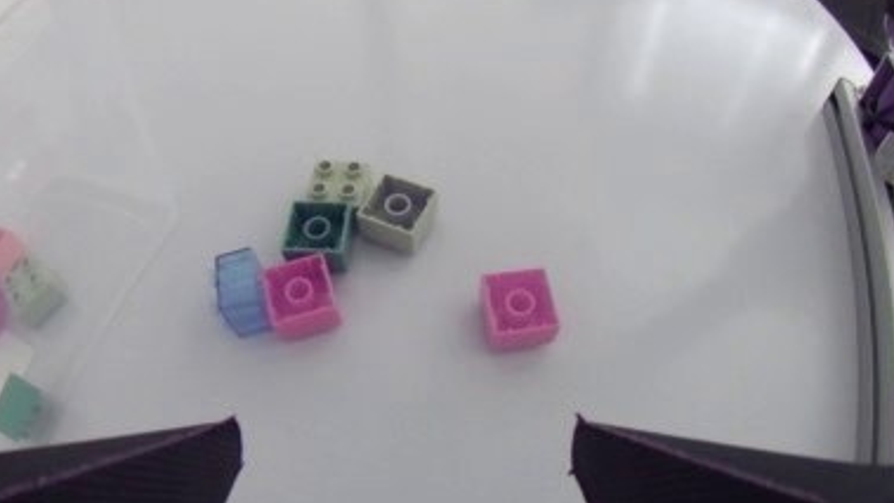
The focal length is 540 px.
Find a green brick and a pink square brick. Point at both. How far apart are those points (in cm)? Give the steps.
Green brick: pixel (20, 402), depth ~ 22.0 cm
Pink square brick: pixel (298, 286), depth ~ 25.5 cm
Offset in the image plane ~ 15.9 cm
Depth offset = 25.5 - 22.0 = 3.5 cm
Straight-line distance = sqrt(offset in the image plane**2 + depth offset**2) = sqrt(15.9**2 + 3.5**2) = 16.3 cm
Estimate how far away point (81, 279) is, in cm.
28.3
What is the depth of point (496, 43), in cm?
36.9
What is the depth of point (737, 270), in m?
0.27
